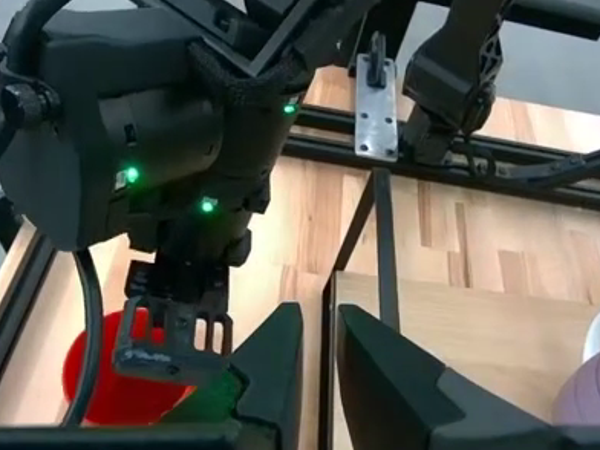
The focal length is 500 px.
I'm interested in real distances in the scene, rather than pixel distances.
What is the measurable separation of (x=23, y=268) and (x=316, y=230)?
0.939ft

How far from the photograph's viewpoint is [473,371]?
0.416 meters

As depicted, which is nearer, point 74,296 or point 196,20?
point 196,20

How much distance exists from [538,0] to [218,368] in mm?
810

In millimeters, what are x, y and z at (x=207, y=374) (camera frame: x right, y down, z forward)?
(-44, 70, 230)

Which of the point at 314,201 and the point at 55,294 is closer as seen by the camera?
the point at 55,294

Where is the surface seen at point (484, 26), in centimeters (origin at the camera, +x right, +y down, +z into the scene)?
(15.9, -17.2, 44.0)

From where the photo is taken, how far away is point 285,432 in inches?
2.43

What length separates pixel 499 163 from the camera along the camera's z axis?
0.629 meters

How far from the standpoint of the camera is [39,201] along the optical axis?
0.180m

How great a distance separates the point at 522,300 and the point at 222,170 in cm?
35.3

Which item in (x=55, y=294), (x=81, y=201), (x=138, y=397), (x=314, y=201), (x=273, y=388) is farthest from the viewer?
(x=314, y=201)

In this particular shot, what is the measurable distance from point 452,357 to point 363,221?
0.141 m

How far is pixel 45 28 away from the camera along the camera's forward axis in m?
0.148

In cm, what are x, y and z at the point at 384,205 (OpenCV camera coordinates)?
(5.4, -1.2, 32.2)

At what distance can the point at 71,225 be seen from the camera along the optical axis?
17.7 centimetres

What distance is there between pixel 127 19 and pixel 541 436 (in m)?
0.173

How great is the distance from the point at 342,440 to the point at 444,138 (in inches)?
13.65

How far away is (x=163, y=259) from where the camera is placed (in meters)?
0.261

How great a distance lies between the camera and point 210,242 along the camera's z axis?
10.15 inches

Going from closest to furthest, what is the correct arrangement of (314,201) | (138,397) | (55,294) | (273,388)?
1. (273,388)
2. (138,397)
3. (55,294)
4. (314,201)

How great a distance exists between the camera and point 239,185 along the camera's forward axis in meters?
0.238

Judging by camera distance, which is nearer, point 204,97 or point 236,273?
point 204,97
